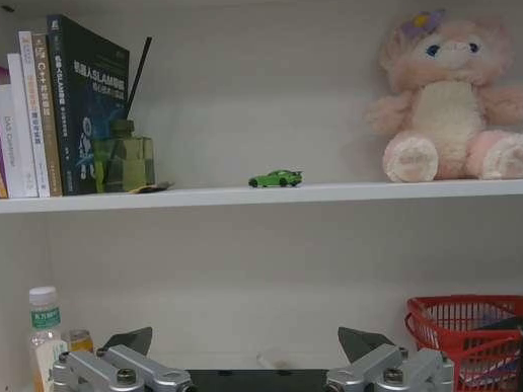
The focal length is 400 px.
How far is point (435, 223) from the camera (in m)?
0.756
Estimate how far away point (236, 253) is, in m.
0.795
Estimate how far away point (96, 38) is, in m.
0.645
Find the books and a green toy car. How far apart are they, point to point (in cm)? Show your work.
Books: at (48, 107), depth ≈ 58.7 cm
Green toy car: at (275, 177), depth ≈ 58.9 cm
Gap across the image ≈ 35.1 cm
Depth gap = 58.9 − 58.7 = 0.2 cm
Straight-line distance = √(gap across the image² + depth gap²) = √(35.1² + 0.2²) = 35.1 cm
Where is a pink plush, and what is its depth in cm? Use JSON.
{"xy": [456, 96], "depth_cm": 60.2}
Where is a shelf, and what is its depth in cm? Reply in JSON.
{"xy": [244, 196], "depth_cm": 53.7}
